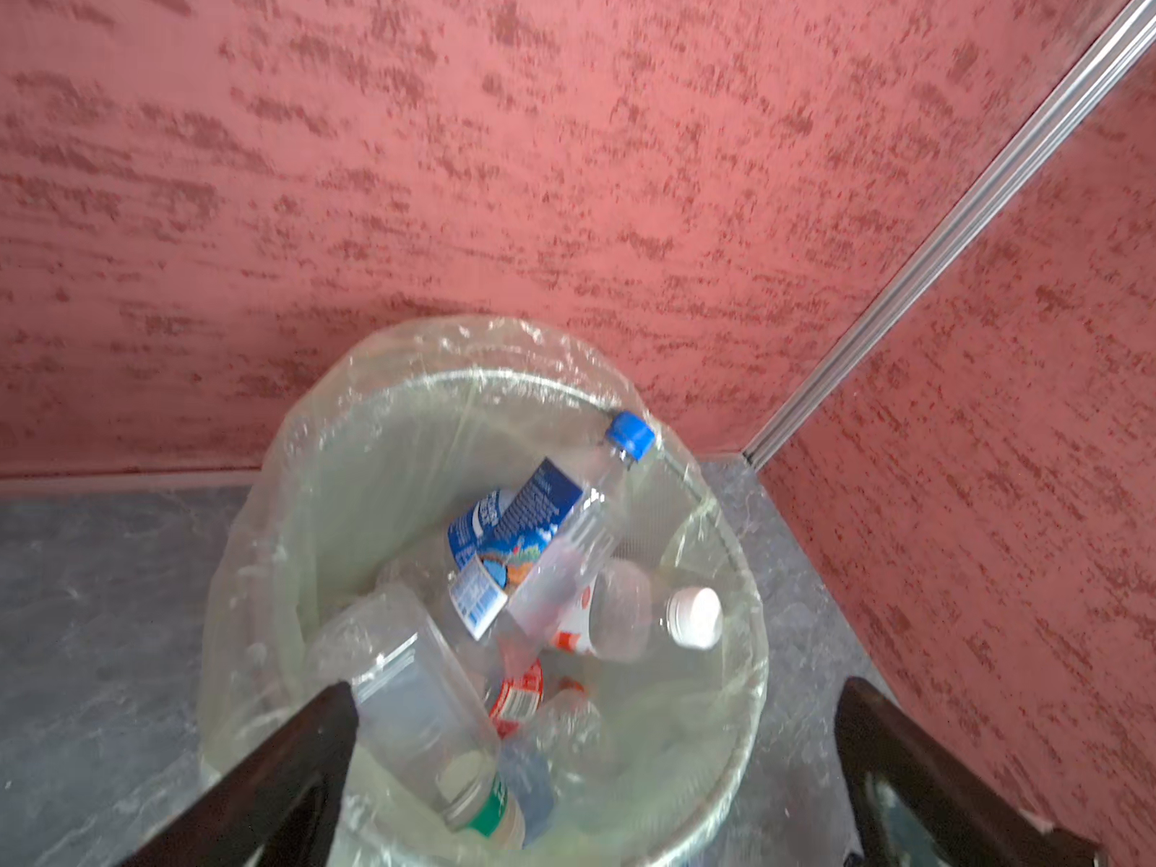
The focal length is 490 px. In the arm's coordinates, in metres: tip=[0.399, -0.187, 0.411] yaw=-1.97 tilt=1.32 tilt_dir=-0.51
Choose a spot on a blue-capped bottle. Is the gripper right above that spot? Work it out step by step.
Blue-capped bottle: pixel (550, 543)
Going straight down, the gripper lands at: (451, 846)
Offset right in the picture ≈ 0.036 m
Offset up in the picture ≈ 0.143 m
Picture right, in the arm's axes = (cos(yaw), sin(yaw)) = (cos(-1.97), sin(-1.97)) = (-0.389, -0.921)
Picture up, in the arm's axes = (-sin(yaw), cos(yaw)) = (0.921, -0.389)
Move = offset right * picture right + offset up * picture up = 0.036 * (-0.389, -0.921) + 0.143 * (0.921, -0.389) = (0.118, -0.089) m
New position = tip + move = (0.399, -0.187) + (0.118, -0.089) = (0.517, -0.276) m
Distance to move = sqrt(0.118^2 + (-0.089)^2) = 0.148 m
Lined up (within 0.02 m)? 0.148 >= 0.02, so no
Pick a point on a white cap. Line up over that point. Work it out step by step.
White cap: pixel (694, 606)
Going straight down, the gripper lands at: (451, 846)
Offset right in the picture ≈ 0.123 m
Offset up in the picture ≈ 0.114 m
Picture right, in the arm's axes = (cos(yaw), sin(yaw)) = (cos(-1.97), sin(-1.97)) = (-0.389, -0.921)
Picture up, in the arm's axes = (-sin(yaw), cos(yaw)) = (0.921, -0.389)
Move = offset right * picture right + offset up * picture up = 0.123 * (-0.389, -0.921) + 0.114 * (0.921, -0.389) = (0.057, -0.158) m
New position = tip + move = (0.399, -0.187) + (0.057, -0.158) = (0.456, -0.345) m
Distance to move = sqrt(0.057^2 + (-0.158)^2) = 0.168 m
Lined up before the move (within 0.02 m)? 0.168 >= 0.02, so no
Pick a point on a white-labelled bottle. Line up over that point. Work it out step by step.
White-labelled bottle: pixel (612, 624)
Going straight down, the gripper lands at: (451, 846)
Offset right in the picture ≈ 0.092 m
Offset up in the picture ≈ 0.121 m
Picture right, in the arm's axes = (cos(yaw), sin(yaw)) = (cos(-1.97), sin(-1.97)) = (-0.389, -0.921)
Picture up, in the arm's axes = (-sin(yaw), cos(yaw)) = (0.921, -0.389)
Move = offset right * picture right + offset up * picture up = 0.092 * (-0.389, -0.921) + 0.121 * (0.921, -0.389) = (0.076, -0.132) m
New position = tip + move = (0.399, -0.187) + (0.076, -0.132) = (0.475, -0.319) m
Distance to move = sqrt(0.076^2 + (-0.132)^2) = 0.152 m
Lined up before the move (within 0.02 m)? 0.152 >= 0.02, so no
